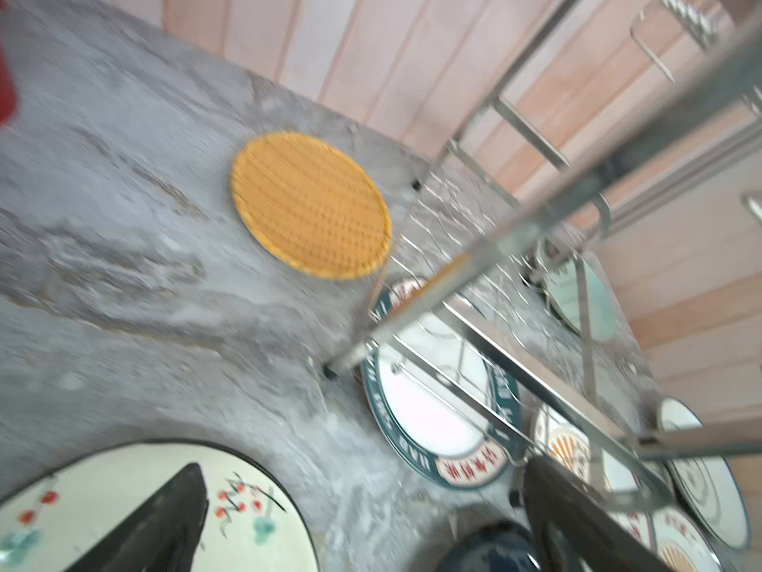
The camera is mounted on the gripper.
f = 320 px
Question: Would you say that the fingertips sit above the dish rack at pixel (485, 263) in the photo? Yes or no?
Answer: No.

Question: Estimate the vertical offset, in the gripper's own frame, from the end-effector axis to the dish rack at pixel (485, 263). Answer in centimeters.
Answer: Shift 3.4 centimeters up.

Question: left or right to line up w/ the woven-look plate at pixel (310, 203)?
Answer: Left, no doubt.

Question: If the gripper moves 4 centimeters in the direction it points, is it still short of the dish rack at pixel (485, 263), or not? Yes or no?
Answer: yes

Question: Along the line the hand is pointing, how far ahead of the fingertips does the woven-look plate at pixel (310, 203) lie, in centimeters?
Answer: 30.4 centimeters ahead.

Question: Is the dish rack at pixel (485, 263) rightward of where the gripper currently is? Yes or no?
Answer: yes

